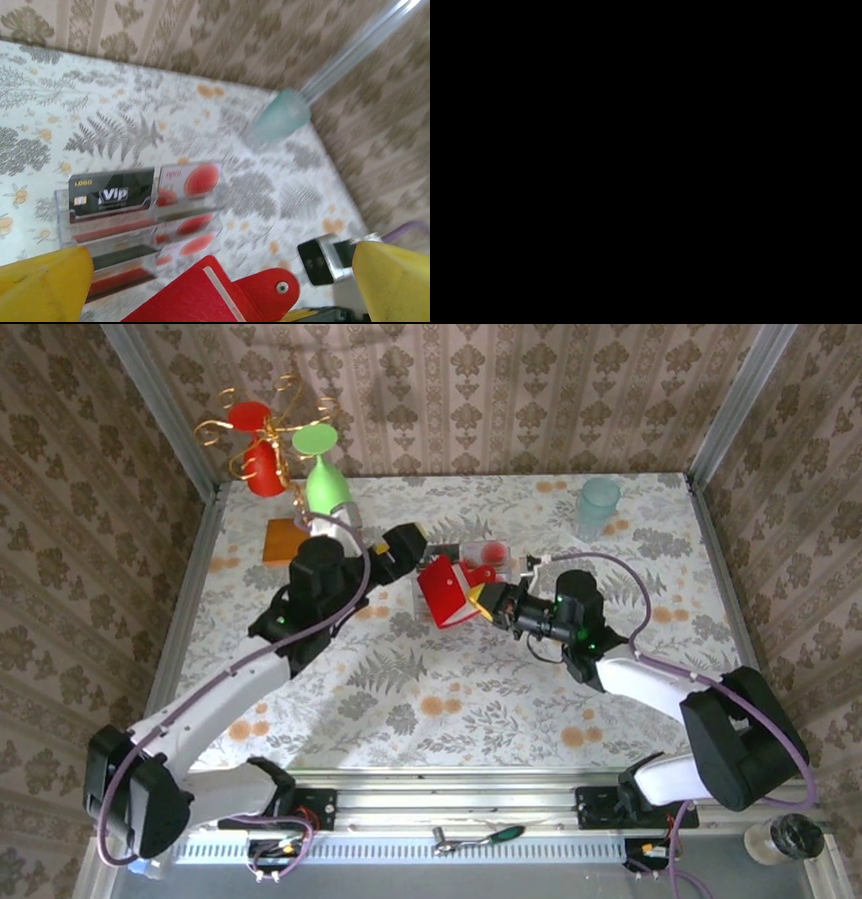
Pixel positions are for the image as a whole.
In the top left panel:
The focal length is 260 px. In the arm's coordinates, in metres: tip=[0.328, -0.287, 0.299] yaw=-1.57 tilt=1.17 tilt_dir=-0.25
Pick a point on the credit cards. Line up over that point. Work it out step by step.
Credit cards: pixel (113, 194)
Where the gripper would land: (138, 302)
Offset right in the image ≈ -0.026 m
Offset up in the image ≈ 0.111 m
Image right, in the arm's axes = (cos(yaw), sin(yaw)) = (cos(-1.57), sin(-1.57)) = (0.001, -1.000)
Image up, in the arm's axes = (-sin(yaw), cos(yaw)) = (1.000, 0.001)
Move = offset right × image right + offset up × image up = -0.026 × (0.001, -1.000) + 0.111 × (1.000, 0.001) = (0.111, 0.026) m
Goal = tip + move = (0.328, -0.287) + (0.111, 0.026) = (0.439, -0.261) m
Length of the move = √(0.111² + 0.026²) = 0.114 m
Lined up before the move (within 0.02 m)? 0.114 ≥ 0.02, so no
